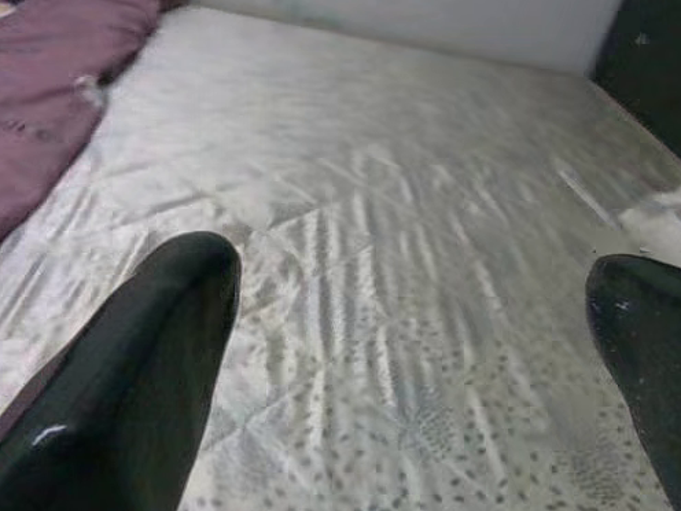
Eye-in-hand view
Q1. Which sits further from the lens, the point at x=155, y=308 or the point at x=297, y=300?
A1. The point at x=297, y=300 sits farther back.

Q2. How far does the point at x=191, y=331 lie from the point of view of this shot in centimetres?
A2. 8.3 cm.

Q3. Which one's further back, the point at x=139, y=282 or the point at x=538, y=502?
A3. the point at x=538, y=502

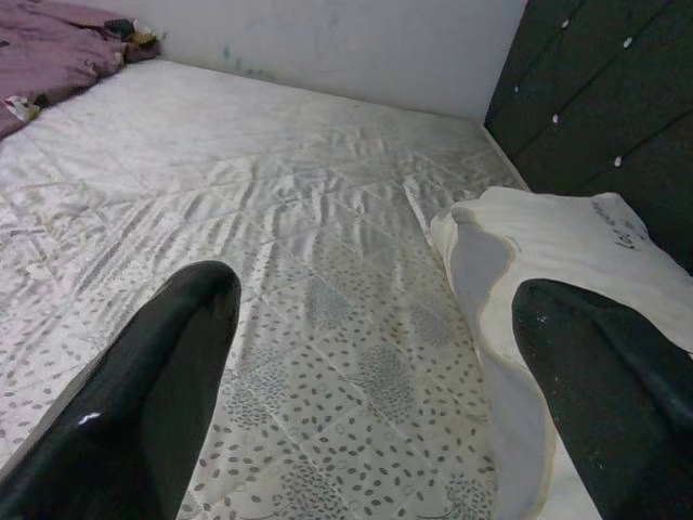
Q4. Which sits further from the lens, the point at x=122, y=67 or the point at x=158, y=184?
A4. The point at x=122, y=67 sits farther back.

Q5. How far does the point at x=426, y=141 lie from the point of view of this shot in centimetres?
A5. 119.6 cm.

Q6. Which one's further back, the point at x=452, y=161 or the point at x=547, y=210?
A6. the point at x=452, y=161

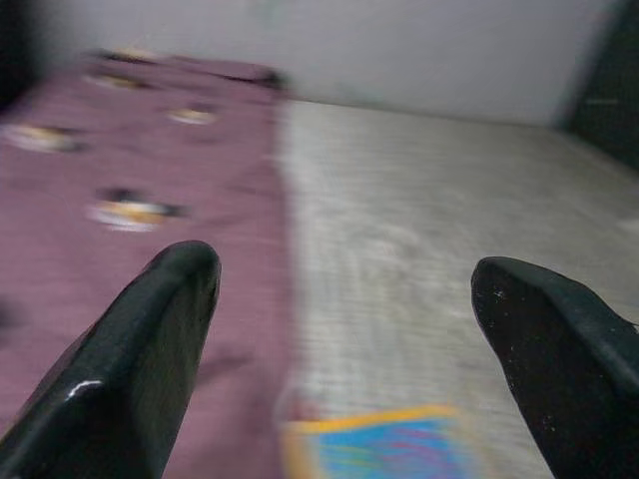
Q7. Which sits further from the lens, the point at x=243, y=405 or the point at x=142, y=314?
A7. The point at x=243, y=405 sits farther back.

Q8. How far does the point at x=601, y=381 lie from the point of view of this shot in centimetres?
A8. 6.0 cm.

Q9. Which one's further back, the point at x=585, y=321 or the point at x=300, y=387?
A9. the point at x=300, y=387

